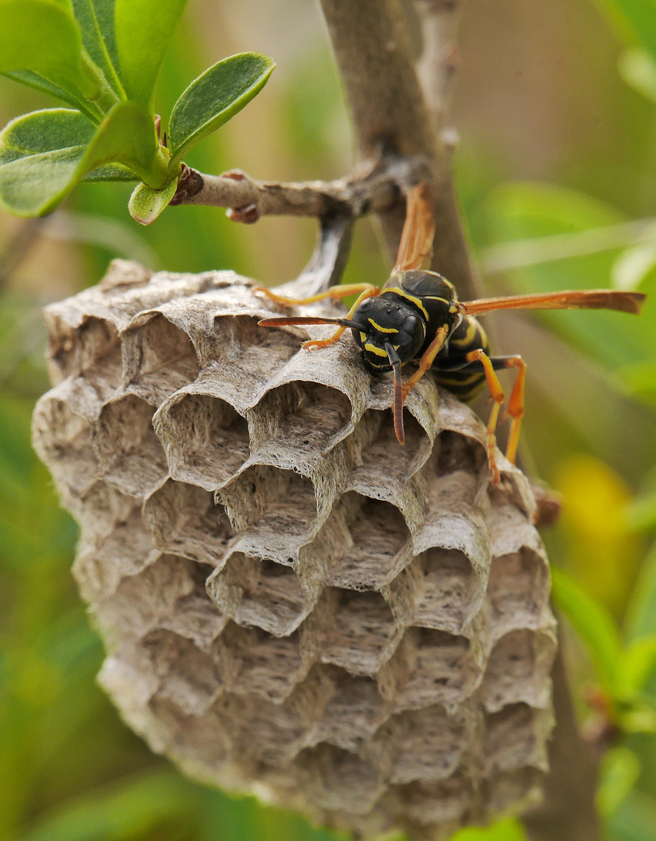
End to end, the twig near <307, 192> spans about 1.3 cm.
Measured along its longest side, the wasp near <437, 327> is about 2.0 cm.
